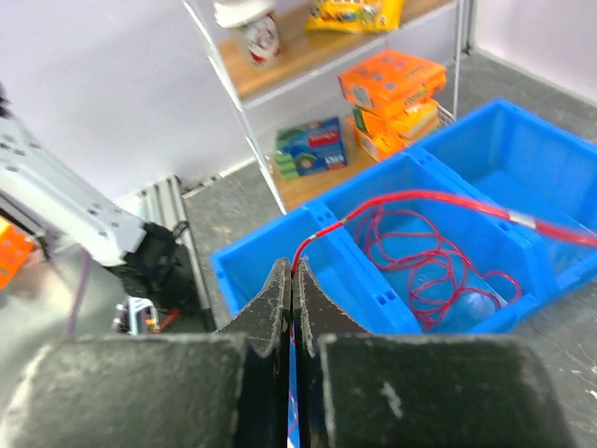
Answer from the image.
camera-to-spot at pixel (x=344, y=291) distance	50.5 cm.
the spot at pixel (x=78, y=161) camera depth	69.2 cm.
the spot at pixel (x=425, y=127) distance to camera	56.2 cm.
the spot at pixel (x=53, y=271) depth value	70.8 cm.
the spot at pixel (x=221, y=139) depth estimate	77.3 cm.
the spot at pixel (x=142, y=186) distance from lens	77.8 cm.
